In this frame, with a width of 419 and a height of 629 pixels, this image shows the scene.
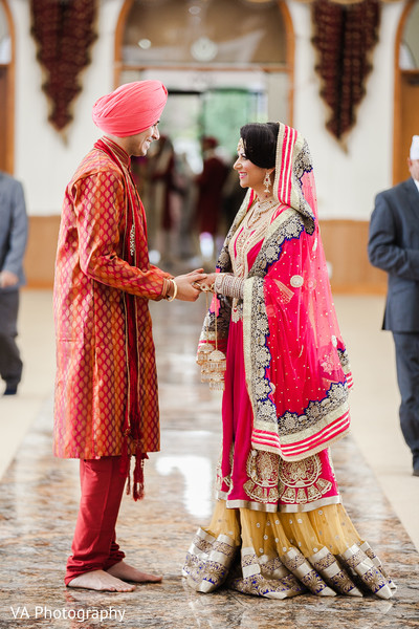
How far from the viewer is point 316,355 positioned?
583cm

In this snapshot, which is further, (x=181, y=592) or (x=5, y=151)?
(x=5, y=151)

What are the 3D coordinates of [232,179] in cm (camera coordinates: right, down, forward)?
(31, -187, 2524)

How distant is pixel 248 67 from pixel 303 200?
16904 mm

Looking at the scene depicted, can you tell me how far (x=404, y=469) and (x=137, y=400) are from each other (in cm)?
337

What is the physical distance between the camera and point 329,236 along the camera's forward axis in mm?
21911

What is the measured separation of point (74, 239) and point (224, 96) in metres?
23.2

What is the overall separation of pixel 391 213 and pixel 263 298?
9.34 feet

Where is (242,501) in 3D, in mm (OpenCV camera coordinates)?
(105, 592, 5753)

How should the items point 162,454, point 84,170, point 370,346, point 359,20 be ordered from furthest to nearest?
point 359,20
point 370,346
point 162,454
point 84,170

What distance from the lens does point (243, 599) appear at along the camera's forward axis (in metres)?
5.69

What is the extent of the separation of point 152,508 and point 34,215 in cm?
1460

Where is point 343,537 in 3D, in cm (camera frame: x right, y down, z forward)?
(43, 71, 581)

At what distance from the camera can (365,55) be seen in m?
21.6

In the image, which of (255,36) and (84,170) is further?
(255,36)

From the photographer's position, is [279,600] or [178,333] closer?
[279,600]

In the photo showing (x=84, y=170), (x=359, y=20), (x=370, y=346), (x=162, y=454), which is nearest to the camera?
(x=84, y=170)

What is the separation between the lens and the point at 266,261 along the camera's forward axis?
573 centimetres

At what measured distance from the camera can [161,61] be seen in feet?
73.8

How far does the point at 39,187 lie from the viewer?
865 inches

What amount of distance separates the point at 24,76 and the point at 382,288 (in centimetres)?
503

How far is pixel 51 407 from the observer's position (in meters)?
11.3

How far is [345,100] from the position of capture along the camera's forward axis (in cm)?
2157
